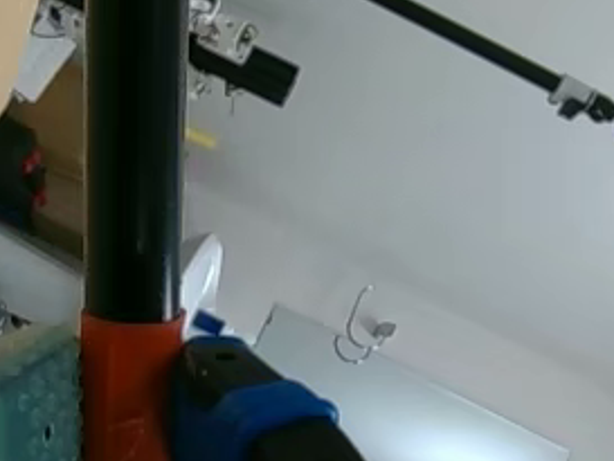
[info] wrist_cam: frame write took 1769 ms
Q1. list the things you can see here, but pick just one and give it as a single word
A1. pole

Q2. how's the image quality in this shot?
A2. a bit soft and blurry

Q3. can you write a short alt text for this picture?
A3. a tilted close-up of a black pole with an orange-red lower part, with a blue and black object beside it and a pale grey surface behind.

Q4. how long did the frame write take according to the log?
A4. 1769 ms

Q5. Between the rod near 133,73 and the spot at 554,219, which is nearer the lens? Answer in JSON.
A5. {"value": "rod near 133,73"}

